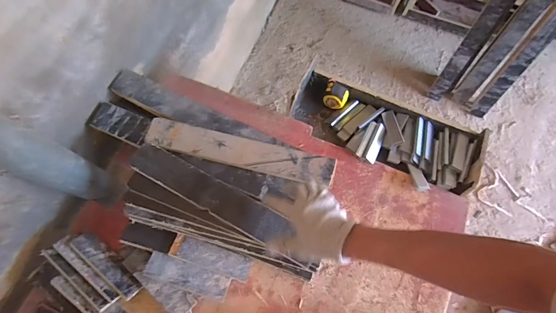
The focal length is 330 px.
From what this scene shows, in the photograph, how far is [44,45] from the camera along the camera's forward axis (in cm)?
57.1

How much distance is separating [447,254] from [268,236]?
0.983 ft

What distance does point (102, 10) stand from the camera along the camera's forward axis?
25.88 inches

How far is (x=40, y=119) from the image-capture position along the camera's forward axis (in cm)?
62.1

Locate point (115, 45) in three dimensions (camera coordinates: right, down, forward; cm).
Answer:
(-36.1, -24.6, 73.7)

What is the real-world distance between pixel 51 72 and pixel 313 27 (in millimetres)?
1235

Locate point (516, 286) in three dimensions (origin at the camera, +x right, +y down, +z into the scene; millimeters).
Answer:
(238, 130, 333)

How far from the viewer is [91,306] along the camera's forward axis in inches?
25.40

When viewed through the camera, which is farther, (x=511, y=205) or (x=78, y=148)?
(x=511, y=205)

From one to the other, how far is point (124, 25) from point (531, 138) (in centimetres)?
166.3

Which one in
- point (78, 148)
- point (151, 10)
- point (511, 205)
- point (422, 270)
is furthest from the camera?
point (511, 205)

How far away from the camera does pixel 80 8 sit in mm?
608

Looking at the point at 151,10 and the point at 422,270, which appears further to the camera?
the point at 151,10

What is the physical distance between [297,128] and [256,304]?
0.401 m

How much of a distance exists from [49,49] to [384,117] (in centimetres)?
71.6

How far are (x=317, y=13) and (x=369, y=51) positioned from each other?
0.333 metres

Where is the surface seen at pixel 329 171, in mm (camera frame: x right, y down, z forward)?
(104, 31, 666)

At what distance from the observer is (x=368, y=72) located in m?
1.538

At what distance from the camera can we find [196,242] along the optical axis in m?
0.686

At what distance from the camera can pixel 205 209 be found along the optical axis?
2.026 feet

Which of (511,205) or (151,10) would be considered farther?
(511,205)

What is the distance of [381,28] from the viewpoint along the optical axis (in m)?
1.648

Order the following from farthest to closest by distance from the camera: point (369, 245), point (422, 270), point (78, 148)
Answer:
1. point (78, 148)
2. point (369, 245)
3. point (422, 270)
